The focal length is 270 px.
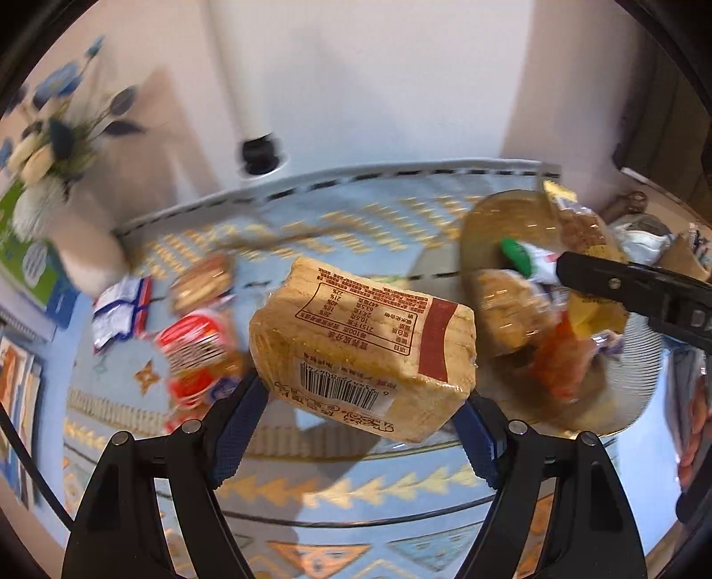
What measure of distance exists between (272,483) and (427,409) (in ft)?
0.597

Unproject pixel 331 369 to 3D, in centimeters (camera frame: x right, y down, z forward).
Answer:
(-0.6, 2.1, 7.8)

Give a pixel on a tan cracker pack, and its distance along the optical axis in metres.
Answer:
(365, 343), 0.079 metres

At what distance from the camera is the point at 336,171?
22.3 cm

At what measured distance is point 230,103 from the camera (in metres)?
0.158

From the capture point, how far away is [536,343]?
0.679 ft

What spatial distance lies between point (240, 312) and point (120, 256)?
0.239 meters

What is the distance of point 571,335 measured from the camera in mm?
180

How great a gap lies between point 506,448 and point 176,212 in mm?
347

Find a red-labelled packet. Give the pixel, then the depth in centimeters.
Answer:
(196, 352), 18.6 centimeters

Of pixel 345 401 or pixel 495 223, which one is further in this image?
pixel 495 223

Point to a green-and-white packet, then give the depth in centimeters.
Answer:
(527, 261), 23.9 centimeters

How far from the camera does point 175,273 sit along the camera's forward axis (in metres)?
0.305

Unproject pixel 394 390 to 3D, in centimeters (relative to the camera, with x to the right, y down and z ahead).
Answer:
(1.2, 2.7, 7.6)

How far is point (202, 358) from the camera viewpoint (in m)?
0.186

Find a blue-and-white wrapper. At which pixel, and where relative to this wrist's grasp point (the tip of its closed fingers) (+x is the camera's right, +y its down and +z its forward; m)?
(118, 310), offset (-0.286, -0.021, 0.111)

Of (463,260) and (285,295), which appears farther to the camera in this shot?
(463,260)

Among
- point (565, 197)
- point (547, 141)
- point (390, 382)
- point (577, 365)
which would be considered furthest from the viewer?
point (547, 141)

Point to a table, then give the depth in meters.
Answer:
(356, 512), 0.169 meters

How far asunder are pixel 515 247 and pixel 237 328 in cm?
29.8

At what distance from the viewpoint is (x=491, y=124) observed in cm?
24.2

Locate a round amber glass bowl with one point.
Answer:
(499, 214)

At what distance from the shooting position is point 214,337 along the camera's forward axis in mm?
198
